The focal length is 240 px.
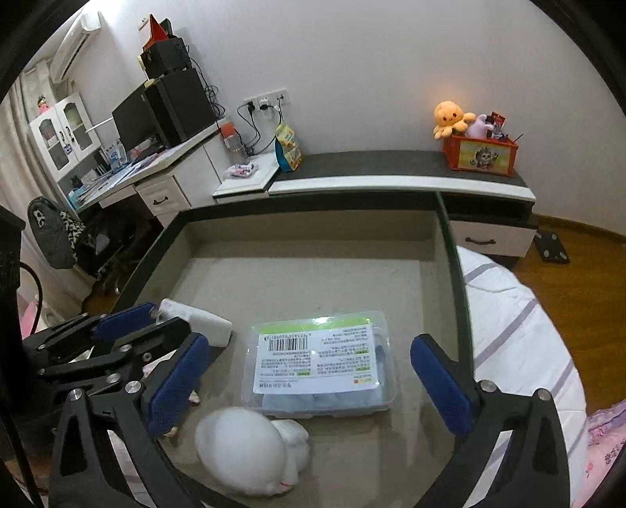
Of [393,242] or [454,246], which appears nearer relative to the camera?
[454,246]

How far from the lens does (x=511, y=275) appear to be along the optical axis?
165mm

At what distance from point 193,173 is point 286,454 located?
1109 mm

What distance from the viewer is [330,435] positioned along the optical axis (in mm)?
122

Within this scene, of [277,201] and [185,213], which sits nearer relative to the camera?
[277,201]

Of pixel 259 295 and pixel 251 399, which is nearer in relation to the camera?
pixel 251 399

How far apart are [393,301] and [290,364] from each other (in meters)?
0.093

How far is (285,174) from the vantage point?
1.064 meters

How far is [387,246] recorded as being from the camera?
209mm

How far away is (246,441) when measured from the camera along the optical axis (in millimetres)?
77

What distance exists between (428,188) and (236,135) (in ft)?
3.150

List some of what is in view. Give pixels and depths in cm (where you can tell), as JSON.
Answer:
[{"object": "round white toy", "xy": [250, 449], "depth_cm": 7.5}, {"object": "grey felt-lined bin", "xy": [305, 235], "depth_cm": 23.4}, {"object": "clear plastic box", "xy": [319, 364]}]

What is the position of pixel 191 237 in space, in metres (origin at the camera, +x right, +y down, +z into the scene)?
(-0.140, -0.037, 0.268)

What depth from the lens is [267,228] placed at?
0.787 ft

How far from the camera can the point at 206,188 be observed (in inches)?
40.41

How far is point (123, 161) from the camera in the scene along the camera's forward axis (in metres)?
1.398

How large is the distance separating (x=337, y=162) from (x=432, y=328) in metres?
1.042

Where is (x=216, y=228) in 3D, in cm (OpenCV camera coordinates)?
(-10.2, -4.4, 25.5)
